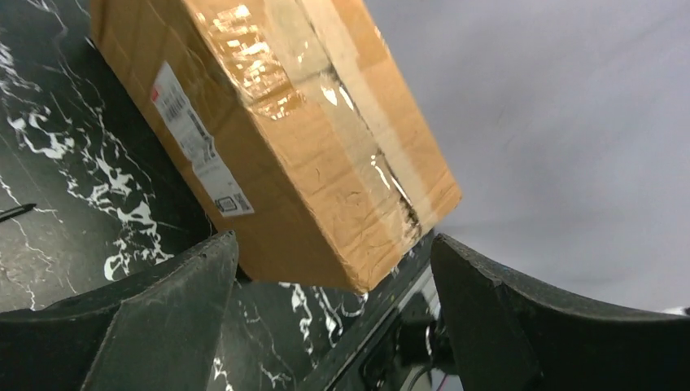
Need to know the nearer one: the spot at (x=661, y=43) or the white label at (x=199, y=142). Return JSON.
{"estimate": "white label at (x=199, y=142)"}
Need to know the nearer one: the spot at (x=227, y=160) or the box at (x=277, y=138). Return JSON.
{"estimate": "box at (x=277, y=138)"}
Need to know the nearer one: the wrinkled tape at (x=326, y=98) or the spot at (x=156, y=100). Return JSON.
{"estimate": "wrinkled tape at (x=326, y=98)"}
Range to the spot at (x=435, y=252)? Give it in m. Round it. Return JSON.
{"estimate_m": 0.14}
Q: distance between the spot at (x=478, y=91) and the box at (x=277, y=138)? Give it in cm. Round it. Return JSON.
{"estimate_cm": 51}
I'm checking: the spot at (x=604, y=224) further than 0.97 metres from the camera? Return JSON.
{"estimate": false}
